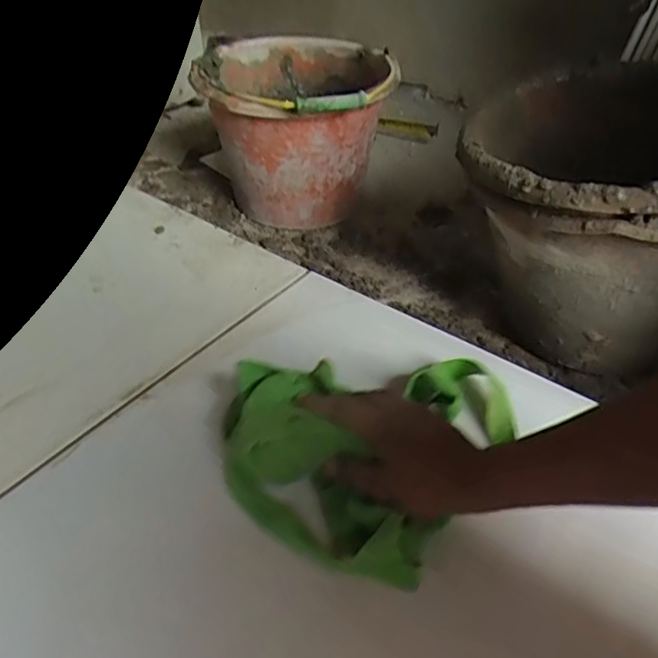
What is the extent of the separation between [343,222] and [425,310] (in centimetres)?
22.6

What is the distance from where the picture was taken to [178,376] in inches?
22.44

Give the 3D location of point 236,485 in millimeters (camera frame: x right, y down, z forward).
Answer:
(-71, 120, 463)

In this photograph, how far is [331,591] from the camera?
430 mm

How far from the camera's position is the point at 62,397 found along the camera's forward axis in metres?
0.571

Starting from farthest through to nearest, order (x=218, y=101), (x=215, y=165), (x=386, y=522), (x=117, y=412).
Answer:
(x=215, y=165) > (x=218, y=101) > (x=117, y=412) > (x=386, y=522)

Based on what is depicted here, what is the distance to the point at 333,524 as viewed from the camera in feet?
1.497

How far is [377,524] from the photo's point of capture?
0.417 m

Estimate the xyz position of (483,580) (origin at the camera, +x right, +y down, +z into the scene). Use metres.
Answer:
(0.108, 0.176, 0.422)

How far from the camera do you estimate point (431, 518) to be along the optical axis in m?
0.427

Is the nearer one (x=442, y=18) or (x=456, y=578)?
(x=456, y=578)

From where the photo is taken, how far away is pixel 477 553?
1.393ft

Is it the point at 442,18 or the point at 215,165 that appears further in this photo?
the point at 442,18

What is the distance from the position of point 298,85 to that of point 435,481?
75.0cm

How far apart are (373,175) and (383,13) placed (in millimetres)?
497

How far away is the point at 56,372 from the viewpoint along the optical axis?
592 mm

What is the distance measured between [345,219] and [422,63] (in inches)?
25.77

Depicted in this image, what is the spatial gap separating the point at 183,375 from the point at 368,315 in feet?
0.673

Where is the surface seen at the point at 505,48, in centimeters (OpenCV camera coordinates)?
(32.1, -50.9, 109.4)

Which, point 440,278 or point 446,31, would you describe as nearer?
point 440,278

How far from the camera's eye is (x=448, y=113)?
47.66 inches

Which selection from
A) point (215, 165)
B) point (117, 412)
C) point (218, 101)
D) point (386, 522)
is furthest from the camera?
point (215, 165)

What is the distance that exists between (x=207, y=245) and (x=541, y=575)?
529 mm
